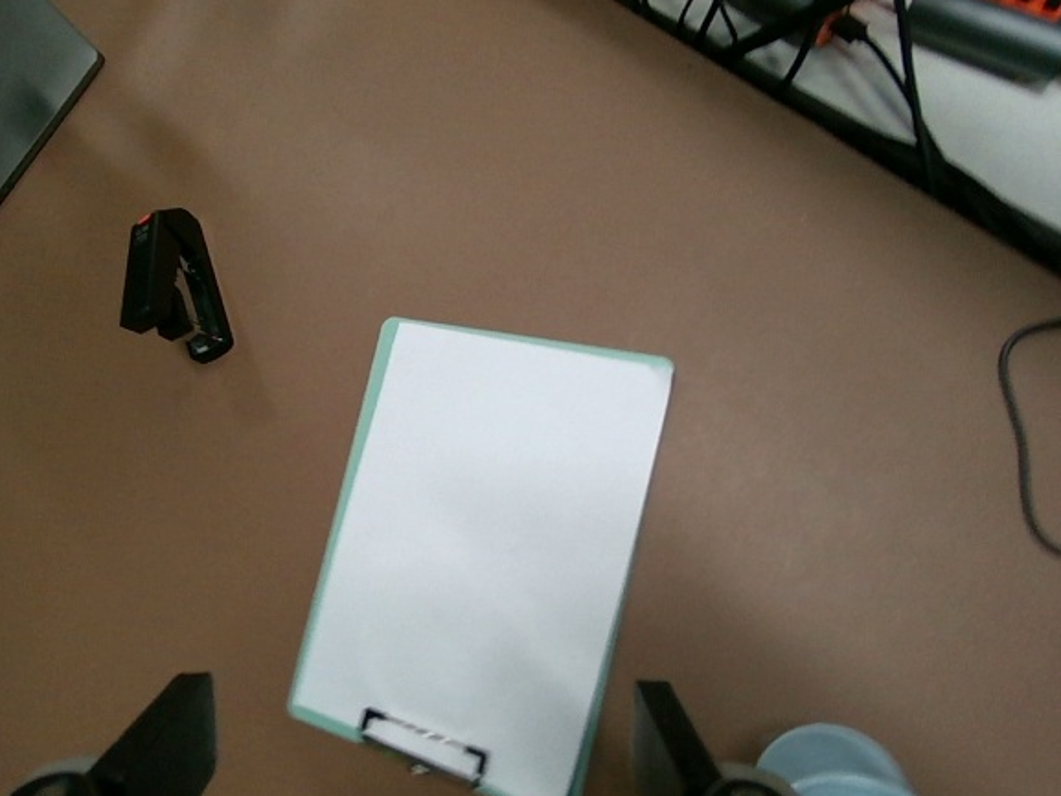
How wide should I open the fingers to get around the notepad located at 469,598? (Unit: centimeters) 22
